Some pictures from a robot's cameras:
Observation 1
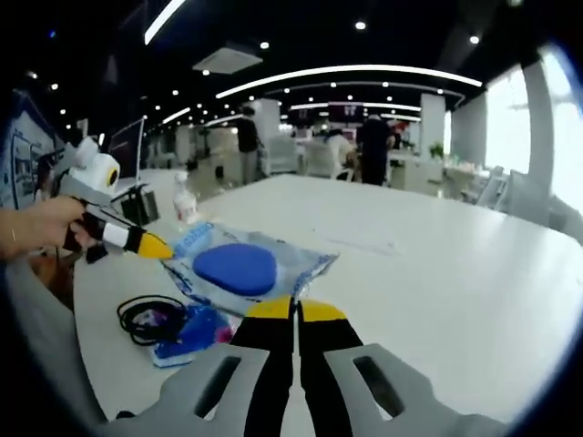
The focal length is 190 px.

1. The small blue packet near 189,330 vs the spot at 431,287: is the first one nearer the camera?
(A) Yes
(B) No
(A)
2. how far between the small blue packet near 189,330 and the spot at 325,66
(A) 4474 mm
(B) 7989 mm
(A)
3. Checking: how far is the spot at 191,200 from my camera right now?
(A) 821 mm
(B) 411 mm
(B)
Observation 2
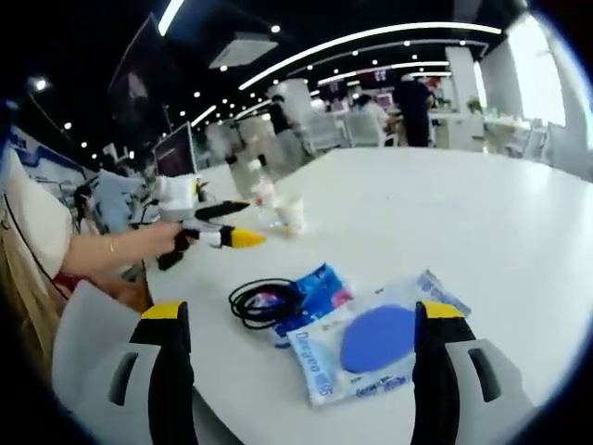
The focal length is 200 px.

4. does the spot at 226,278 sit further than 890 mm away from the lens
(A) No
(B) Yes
(A)
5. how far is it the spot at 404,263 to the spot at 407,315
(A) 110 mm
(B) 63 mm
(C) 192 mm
(A)
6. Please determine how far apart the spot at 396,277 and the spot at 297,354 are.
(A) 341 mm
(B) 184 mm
(B)
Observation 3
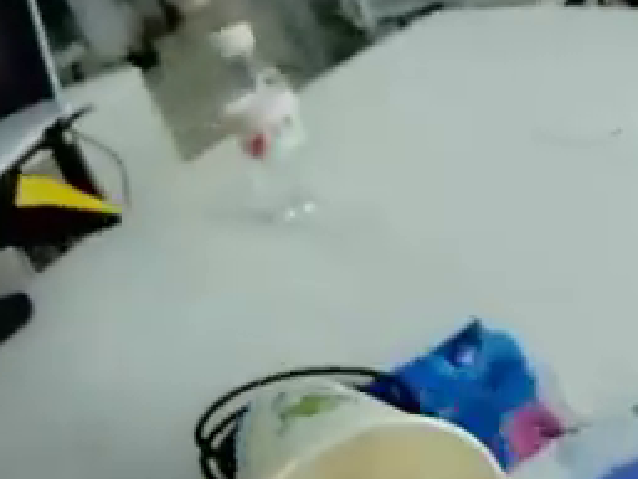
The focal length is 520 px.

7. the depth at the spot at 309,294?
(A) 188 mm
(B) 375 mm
(B)
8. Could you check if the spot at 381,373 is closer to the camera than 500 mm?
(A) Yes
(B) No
(A)
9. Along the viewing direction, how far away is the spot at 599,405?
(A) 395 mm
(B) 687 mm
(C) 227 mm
(C)
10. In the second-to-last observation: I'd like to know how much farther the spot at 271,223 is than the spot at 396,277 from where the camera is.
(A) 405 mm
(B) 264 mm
(B)
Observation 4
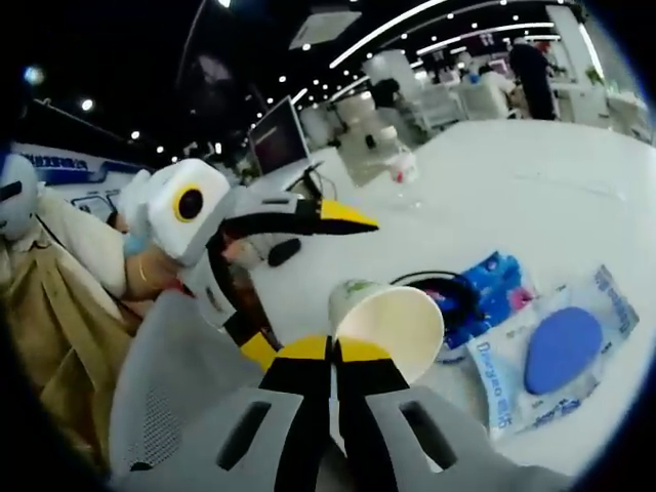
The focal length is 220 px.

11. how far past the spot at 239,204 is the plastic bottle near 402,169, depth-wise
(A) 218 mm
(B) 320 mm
(A)
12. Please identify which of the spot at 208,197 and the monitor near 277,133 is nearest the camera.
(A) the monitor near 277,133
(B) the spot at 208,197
(B)
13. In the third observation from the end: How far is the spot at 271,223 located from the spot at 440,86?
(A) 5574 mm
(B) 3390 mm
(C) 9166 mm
(A)
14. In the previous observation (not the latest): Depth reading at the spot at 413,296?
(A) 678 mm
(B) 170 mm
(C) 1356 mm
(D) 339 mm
(D)
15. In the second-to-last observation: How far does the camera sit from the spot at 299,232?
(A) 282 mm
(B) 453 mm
(B)
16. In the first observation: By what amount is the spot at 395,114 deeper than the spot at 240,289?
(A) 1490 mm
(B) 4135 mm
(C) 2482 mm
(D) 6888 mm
(B)
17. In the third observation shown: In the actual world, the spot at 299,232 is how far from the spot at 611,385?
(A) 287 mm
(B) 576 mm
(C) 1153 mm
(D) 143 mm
(A)
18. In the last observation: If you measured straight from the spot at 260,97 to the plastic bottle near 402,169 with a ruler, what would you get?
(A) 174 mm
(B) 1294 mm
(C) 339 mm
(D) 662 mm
(D)
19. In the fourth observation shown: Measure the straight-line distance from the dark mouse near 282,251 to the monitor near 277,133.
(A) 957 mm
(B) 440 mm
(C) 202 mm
(B)
